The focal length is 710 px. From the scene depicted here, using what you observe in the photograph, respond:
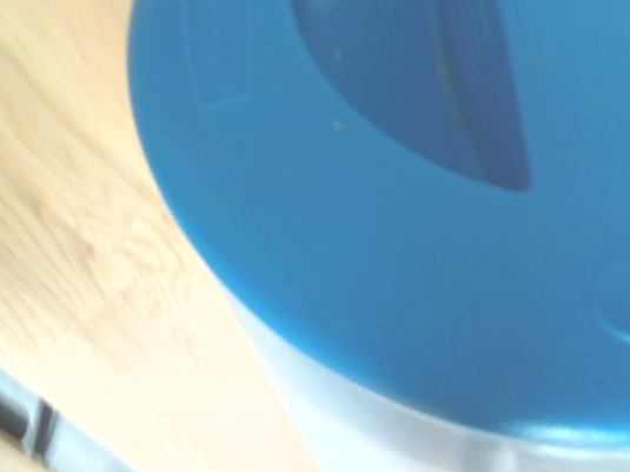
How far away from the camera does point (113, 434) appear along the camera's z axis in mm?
526

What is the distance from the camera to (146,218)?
0.47 metres

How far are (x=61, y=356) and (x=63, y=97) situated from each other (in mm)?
177

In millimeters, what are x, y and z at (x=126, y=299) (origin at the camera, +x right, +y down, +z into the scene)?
(-126, 42, 486)

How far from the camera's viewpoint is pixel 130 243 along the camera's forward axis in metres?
0.47

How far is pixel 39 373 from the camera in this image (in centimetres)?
49.7

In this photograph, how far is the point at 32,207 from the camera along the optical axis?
0.45 metres

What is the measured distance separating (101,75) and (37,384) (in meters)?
0.22

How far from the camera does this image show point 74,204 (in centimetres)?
45.6

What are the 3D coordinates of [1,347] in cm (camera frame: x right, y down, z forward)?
(-20.6, 7.4, 48.5)

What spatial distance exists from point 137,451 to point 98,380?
0.07m

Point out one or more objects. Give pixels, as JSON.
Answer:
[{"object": "blue lid", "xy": [433, 177]}]

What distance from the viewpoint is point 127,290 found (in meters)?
0.48

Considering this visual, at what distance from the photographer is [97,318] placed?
488 millimetres

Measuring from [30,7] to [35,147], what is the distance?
8.2 centimetres
